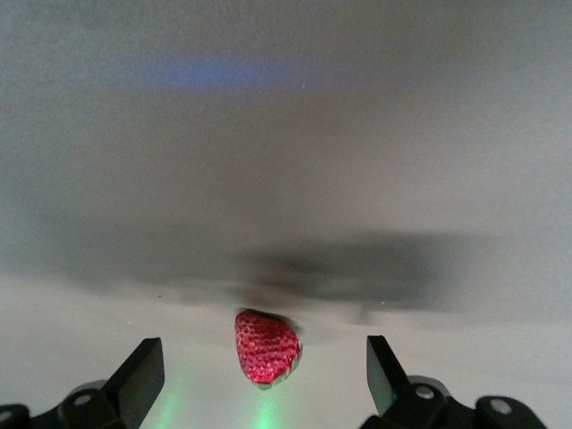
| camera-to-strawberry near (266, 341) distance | 7 inches |
